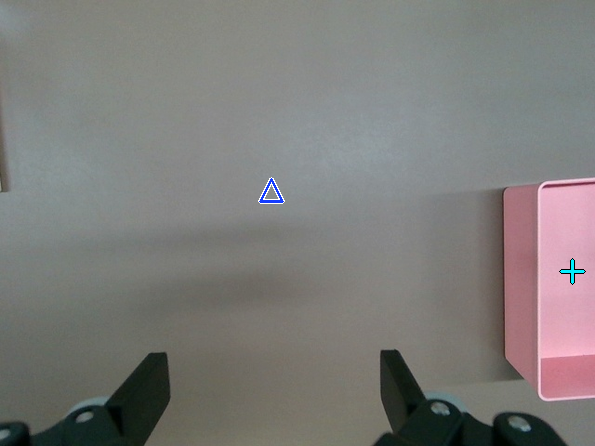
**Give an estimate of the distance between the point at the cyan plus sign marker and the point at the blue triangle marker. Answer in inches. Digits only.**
20.5

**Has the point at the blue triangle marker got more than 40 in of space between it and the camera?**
nope

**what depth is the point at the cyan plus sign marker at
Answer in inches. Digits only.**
23.5

